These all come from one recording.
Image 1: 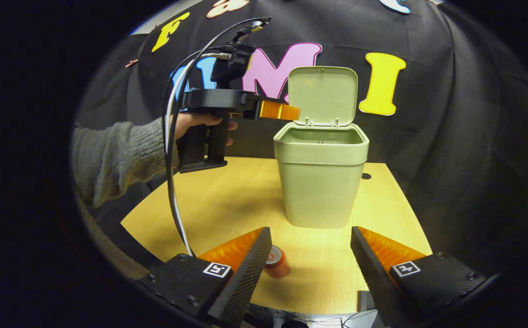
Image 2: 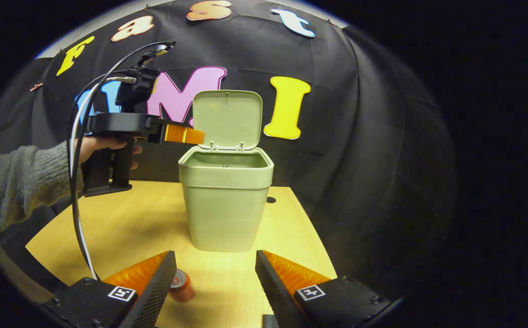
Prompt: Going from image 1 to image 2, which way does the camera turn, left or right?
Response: Right

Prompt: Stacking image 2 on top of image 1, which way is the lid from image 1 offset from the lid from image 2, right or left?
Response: Right

